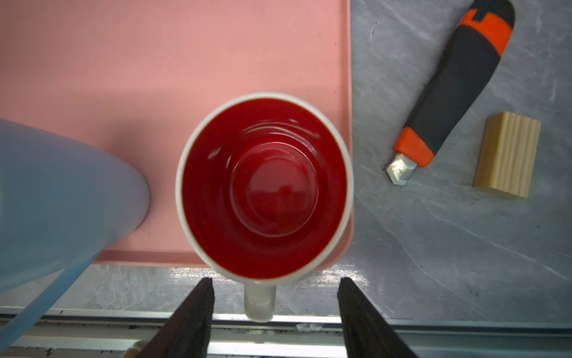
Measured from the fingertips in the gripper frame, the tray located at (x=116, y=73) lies 15.2 cm left, 8.1 cm up and 15.0 cm forward.
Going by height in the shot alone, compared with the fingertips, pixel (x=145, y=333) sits lower.
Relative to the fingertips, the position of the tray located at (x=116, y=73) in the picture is higher.
